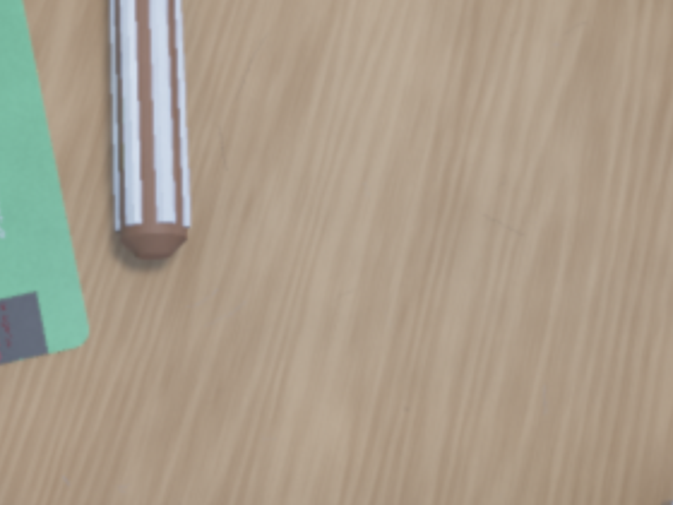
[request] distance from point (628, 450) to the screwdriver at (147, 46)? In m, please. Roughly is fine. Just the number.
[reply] 0.11
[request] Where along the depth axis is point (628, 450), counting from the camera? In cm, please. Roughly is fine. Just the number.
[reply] 23
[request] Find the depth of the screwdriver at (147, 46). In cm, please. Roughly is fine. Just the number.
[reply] 22
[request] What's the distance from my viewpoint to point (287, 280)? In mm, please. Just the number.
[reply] 225
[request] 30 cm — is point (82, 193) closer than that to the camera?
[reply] yes
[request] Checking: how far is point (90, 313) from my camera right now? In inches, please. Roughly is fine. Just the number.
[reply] 9
